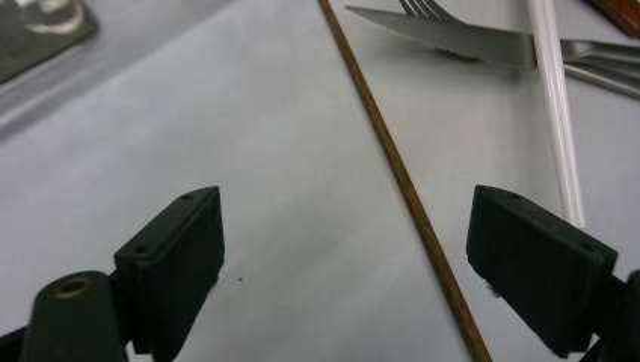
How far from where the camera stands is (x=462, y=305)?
14.6 centimetres

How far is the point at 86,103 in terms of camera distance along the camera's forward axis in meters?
0.154

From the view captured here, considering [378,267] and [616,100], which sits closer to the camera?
[378,267]

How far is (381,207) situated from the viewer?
153 mm

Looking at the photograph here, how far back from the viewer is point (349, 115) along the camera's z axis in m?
0.162

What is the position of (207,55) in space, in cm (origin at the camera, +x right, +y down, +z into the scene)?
(-5.6, -6.4, 16.4)

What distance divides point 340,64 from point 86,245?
14.5 cm

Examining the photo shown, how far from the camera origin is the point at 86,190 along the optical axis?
146 mm

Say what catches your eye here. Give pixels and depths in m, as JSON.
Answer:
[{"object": "thin brown wooden chopstick", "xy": [408, 189], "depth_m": 0.156}]

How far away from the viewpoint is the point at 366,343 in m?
0.140

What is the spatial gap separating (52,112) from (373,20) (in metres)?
0.156

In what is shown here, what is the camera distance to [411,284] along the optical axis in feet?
0.481

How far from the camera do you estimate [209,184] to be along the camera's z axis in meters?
0.150

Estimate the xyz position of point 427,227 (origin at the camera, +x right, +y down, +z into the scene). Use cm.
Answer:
(5.0, 2.1, 15.3)

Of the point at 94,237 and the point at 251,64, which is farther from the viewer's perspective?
the point at 251,64

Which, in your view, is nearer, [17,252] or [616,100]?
[17,252]

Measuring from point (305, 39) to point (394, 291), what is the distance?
13.2cm

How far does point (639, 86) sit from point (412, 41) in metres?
0.122
